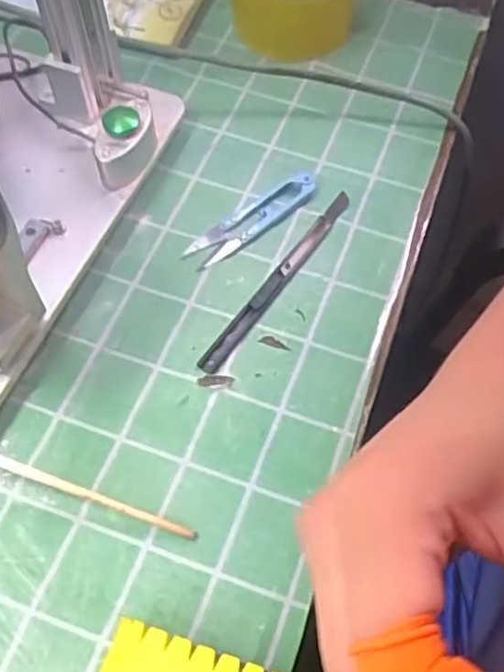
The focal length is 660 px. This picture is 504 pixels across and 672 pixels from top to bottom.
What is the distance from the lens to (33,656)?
0.313 meters

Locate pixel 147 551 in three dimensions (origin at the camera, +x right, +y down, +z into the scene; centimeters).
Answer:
(-5.2, 11.0, 33.6)

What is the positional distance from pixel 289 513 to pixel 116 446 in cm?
10.2

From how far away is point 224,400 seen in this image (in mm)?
380

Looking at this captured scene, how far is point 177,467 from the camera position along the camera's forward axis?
1.180 feet

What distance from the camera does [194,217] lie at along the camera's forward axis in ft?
1.472

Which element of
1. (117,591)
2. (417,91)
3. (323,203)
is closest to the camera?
(117,591)

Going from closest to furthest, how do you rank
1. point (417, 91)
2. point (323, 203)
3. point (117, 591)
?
point (117, 591) < point (323, 203) < point (417, 91)

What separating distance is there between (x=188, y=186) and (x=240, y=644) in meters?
0.294

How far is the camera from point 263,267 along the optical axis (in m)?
0.428

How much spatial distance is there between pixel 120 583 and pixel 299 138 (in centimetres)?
32.5

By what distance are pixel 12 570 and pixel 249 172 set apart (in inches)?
11.50

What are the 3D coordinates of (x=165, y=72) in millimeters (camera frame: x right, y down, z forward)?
(-66, -204, 527)

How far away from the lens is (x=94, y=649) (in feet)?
1.028

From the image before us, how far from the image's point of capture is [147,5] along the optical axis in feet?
1.740

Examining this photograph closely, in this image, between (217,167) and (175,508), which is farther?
(217,167)

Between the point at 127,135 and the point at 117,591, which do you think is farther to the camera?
the point at 127,135

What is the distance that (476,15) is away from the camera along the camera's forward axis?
22.16 inches

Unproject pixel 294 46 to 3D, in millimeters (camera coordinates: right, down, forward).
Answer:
(34, -227, 529)

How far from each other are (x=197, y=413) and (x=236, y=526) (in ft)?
0.223

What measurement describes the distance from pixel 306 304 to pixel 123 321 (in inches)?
4.43

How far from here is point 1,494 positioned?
354mm
